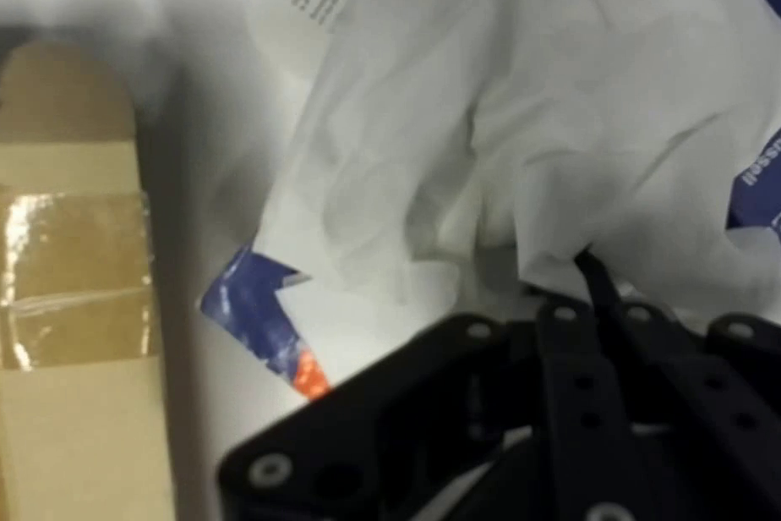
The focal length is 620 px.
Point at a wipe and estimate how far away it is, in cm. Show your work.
Location: (567, 74)
Endpoints: (297, 129), (774, 129)
Size in the image = 774 - 297 = 477 px
Physical size ≈ 12.1 cm
Distance from the camera = focal length × physical size / size in the image = 620 × 12.1 / 477 = 15.7 cm
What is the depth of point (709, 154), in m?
0.15
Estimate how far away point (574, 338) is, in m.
0.12
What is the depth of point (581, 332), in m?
0.12
